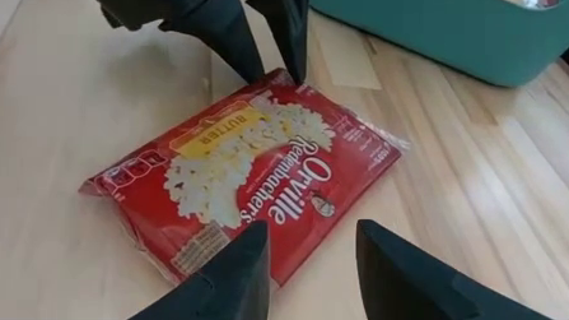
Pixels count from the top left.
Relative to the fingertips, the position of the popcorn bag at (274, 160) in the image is higher.
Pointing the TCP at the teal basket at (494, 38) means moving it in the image up.
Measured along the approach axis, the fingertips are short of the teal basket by 250 mm.
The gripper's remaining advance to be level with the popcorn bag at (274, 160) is 117 mm.
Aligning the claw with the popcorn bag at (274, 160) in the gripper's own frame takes 13 mm left and 22 mm down.
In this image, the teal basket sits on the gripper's right.
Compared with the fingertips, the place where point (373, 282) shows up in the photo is lower.
